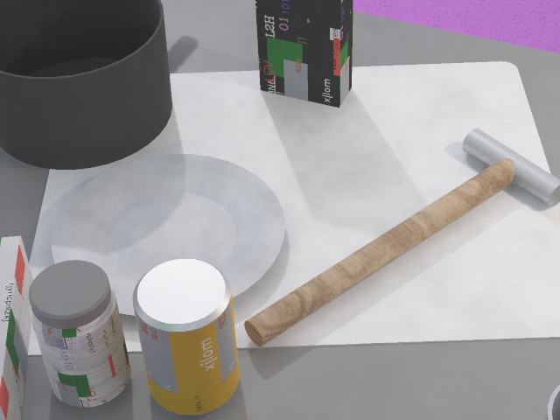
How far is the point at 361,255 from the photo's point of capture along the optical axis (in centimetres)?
91.6

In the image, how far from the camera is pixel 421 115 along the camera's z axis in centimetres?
109.9

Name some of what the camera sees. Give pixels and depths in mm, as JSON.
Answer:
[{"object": "can", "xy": [187, 335], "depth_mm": 757}, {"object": "hammer", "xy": [409, 233], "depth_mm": 937}]

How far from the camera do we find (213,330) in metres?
0.766

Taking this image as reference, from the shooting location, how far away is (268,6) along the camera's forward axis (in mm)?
1061

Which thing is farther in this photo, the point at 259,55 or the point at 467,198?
the point at 259,55

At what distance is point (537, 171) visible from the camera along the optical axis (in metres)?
0.987

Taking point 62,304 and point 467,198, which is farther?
point 467,198

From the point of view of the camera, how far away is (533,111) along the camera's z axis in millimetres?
1100

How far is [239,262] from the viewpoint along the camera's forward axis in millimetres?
936

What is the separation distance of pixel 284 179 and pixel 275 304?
0.620 ft

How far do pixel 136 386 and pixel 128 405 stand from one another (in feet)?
0.064

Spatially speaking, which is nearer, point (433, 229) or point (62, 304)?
point (62, 304)

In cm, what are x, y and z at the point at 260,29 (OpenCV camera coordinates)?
(-2.1, -18.9, 108.4)

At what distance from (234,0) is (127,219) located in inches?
15.89

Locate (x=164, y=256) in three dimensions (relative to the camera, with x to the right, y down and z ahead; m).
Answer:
(-0.106, 0.043, 0.952)

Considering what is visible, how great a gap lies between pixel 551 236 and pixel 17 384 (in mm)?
492

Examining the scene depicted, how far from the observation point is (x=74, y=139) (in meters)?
1.026
